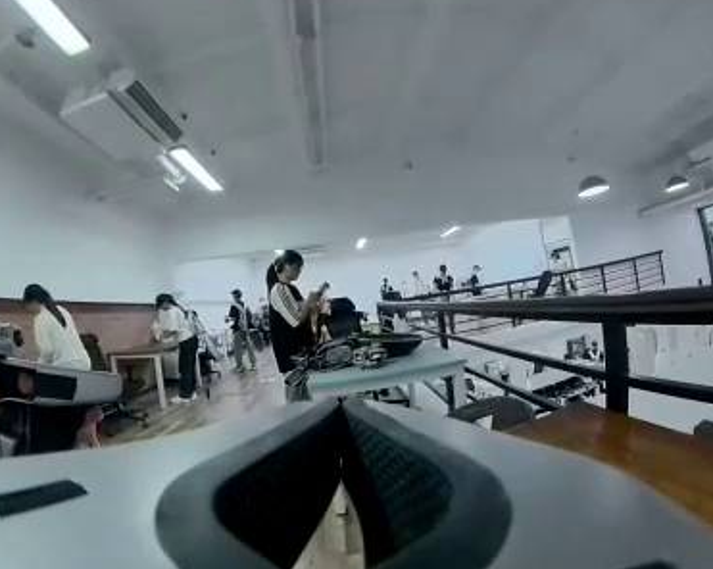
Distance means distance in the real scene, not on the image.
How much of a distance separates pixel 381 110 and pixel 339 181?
4.179 feet

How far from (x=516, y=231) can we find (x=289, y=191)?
400.2cm

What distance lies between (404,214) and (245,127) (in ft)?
8.26

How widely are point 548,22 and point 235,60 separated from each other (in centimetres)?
304.3

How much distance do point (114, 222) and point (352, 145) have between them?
3.44 m

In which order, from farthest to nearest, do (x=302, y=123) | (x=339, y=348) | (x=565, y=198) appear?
(x=565, y=198) → (x=302, y=123) → (x=339, y=348)

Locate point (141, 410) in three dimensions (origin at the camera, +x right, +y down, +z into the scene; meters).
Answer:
(-2.523, 1.553, 2.866)

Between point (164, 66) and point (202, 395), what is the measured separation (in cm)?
384.6

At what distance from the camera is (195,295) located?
4.41m

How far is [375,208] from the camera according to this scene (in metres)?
4.22

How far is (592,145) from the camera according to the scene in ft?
12.11

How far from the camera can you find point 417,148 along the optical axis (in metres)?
3.98

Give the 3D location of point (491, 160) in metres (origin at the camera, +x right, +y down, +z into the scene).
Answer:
(2.087, -1.868, 4.008)

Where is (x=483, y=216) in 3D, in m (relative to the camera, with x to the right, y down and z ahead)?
(1.980, -1.033, 4.247)

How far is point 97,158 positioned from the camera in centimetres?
251.6

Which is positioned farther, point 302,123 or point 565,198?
point 565,198

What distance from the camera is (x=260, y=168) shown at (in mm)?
3827

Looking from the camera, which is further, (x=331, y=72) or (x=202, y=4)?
(x=331, y=72)

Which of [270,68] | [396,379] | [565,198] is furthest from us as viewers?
[565,198]

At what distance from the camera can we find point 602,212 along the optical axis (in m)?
4.34

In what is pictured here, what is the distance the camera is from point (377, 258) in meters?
4.87

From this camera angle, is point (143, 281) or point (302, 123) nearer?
point (302, 123)

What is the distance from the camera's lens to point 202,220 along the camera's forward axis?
4.14 m
